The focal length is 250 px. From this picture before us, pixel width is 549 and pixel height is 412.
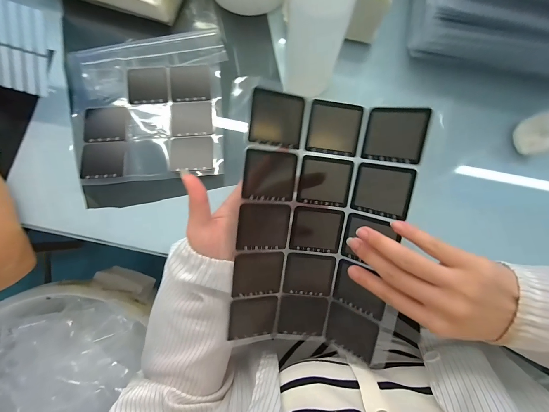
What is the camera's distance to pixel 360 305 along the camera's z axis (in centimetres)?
27.1

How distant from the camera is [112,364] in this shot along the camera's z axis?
554mm

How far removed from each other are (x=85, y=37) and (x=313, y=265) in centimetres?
53.4

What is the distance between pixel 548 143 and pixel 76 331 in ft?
2.74

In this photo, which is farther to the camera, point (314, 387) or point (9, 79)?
point (9, 79)

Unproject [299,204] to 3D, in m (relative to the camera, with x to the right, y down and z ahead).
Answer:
(0.027, -0.001, 0.267)

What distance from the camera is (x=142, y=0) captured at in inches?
13.41

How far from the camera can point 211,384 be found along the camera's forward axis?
0.31 metres

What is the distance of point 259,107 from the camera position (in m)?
0.23

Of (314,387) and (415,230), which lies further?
(314,387)

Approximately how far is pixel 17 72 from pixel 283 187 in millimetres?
361

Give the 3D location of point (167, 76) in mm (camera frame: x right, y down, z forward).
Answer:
(-151, -181, 355)

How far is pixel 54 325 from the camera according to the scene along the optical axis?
491 millimetres

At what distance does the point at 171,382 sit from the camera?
292mm

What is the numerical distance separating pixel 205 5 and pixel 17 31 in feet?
0.91

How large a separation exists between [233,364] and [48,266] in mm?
848

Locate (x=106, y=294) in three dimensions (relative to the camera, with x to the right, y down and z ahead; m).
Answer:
(-0.338, 0.179, 0.509)

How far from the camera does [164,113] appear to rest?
1.151 feet

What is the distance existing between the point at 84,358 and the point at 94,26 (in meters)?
0.64

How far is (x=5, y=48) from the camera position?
302 mm

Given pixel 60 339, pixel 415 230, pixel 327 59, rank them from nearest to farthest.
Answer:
1. pixel 415 230
2. pixel 327 59
3. pixel 60 339

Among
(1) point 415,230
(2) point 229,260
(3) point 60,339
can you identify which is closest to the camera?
(1) point 415,230
